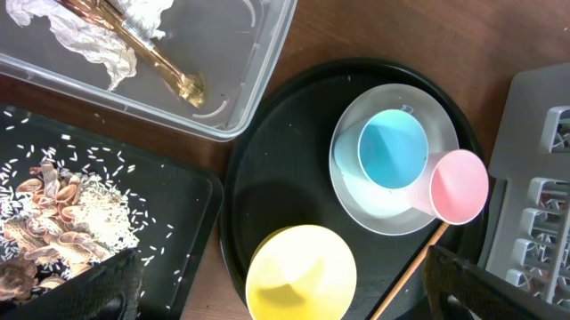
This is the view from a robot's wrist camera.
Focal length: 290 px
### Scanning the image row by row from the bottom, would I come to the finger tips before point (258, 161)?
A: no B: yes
B: yes

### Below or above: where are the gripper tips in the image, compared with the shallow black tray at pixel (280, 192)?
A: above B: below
B: below

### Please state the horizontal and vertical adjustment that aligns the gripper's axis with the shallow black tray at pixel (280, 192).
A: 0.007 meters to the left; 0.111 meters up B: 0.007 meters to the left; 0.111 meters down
B: 0.007 meters to the left; 0.111 meters down

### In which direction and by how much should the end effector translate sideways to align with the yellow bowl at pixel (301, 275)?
0.019 meters to the right

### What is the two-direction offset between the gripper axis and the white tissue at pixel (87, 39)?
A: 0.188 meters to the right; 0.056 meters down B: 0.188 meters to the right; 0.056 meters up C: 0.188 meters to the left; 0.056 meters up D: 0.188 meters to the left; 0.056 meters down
C: 0.188 meters to the left; 0.056 meters up

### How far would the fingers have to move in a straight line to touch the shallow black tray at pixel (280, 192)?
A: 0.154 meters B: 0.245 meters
B: 0.245 meters

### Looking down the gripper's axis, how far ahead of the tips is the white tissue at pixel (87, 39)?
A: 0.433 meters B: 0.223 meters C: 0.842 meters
B: 0.223 meters

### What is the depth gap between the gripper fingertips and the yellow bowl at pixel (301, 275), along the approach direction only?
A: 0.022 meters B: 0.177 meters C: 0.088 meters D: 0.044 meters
B: 0.177 meters

